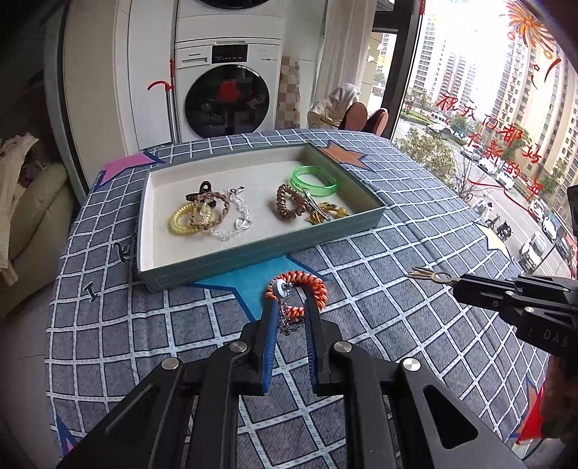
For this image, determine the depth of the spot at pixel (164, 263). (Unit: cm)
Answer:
21.2 cm
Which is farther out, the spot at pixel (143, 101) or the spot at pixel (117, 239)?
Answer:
the spot at pixel (143, 101)
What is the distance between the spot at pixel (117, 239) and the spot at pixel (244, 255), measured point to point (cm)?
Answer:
18.6 cm
